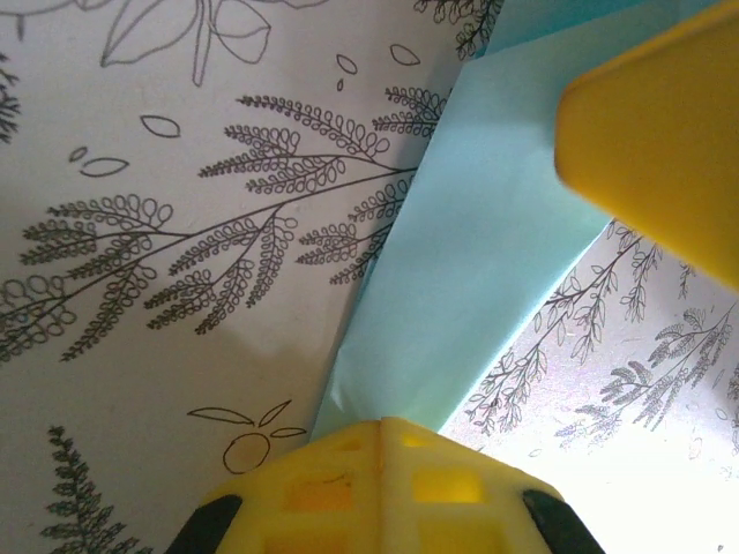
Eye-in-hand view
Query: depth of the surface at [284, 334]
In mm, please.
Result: 83
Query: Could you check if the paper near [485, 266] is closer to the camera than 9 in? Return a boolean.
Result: true
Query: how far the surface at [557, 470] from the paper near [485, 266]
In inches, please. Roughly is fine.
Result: 3
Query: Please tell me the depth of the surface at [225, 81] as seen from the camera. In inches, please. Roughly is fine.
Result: 3
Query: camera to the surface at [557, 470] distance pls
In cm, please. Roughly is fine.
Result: 13
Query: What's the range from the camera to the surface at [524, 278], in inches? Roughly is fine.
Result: 4
